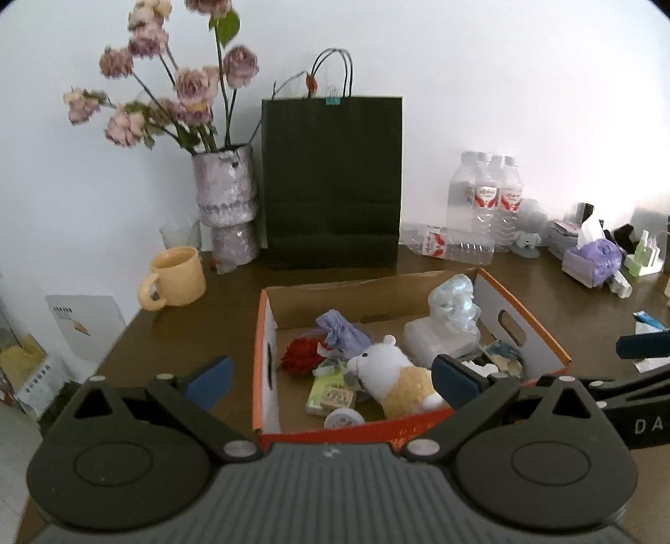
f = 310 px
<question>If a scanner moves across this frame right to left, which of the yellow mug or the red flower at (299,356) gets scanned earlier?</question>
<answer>the red flower</answer>
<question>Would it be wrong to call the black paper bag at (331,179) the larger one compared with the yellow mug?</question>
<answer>no</answer>
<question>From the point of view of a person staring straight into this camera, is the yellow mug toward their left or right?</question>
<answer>right</answer>
